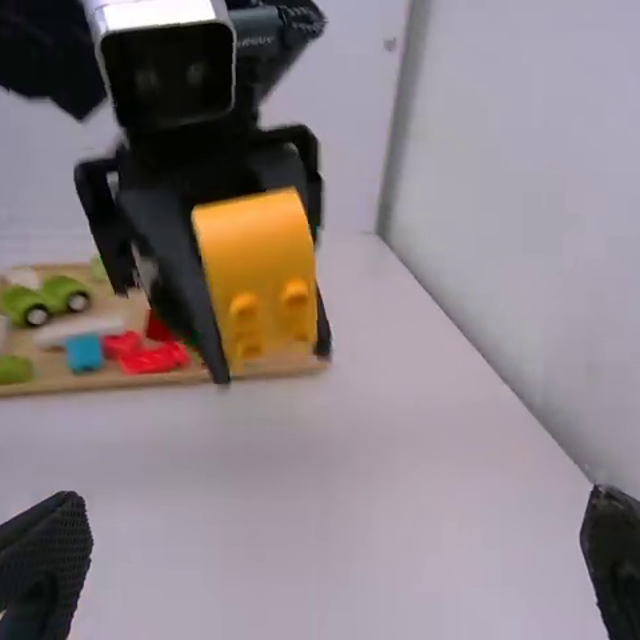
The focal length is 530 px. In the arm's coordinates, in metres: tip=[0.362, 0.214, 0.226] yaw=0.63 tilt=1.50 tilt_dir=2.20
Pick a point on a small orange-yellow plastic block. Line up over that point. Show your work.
Small orange-yellow plastic block: at (256, 250)
Spot straight below the gripper: below the image
Error right in the image ~ -0.025 m
Error up in the image ~ 0.078 m
Image right, in the arm's axes = (cos(yaw), sin(yaw)) = (cos(0.63), sin(0.63)) = (0.808, 0.589)
Image up, in the arm's axes = (-sin(yaw), cos(yaw)) = (-0.589, 0.808)
Move = error right * image right + error up * image up = -0.025 * (0.808, 0.589) + 0.078 * (-0.589, 0.808) = (-0.066, 0.048) m
New position = tip + move = (0.362, 0.214) + (-0.066, 0.048) = (0.296, 0.262) m
Length of the move = sqrt((-0.066)**2 + 0.048**2) = 0.082 m
Lined up to begin with (within 0.02 m)? 0.082 >= 0.02, so no
